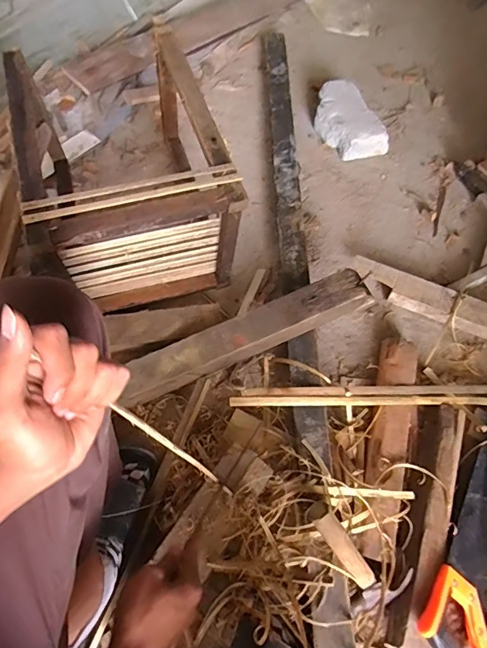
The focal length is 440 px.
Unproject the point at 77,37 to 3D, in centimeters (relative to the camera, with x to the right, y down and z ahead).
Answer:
(-43.9, -75.7, 114.9)

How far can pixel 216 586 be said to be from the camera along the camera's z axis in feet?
2.110

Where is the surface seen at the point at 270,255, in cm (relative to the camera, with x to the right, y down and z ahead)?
(5.8, -14.6, 92.3)

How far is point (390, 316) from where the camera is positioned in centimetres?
86.8

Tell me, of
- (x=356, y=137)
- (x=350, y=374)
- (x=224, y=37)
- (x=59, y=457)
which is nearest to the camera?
(x=59, y=457)

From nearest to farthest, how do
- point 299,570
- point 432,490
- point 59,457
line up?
point 59,457 < point 299,570 < point 432,490

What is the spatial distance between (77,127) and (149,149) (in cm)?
19.4

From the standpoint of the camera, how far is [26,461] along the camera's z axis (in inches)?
10.19

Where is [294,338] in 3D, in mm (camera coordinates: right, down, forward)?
(91, 25, 776)

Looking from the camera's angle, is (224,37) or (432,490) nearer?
(432,490)

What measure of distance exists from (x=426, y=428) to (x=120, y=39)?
125.2 centimetres

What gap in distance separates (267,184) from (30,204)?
0.568 m

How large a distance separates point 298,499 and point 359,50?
3.988 ft

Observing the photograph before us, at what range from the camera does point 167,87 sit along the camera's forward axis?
0.832 meters

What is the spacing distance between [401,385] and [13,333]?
667 millimetres

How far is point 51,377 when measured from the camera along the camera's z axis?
0.258 meters

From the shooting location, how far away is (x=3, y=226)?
71.9 centimetres

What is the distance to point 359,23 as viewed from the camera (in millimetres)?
1278

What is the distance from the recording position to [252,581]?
61.7 centimetres

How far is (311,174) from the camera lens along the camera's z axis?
102.6cm

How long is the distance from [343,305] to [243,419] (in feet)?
0.859

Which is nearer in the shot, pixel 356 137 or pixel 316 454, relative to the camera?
pixel 316 454

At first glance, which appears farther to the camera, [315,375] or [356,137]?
[356,137]
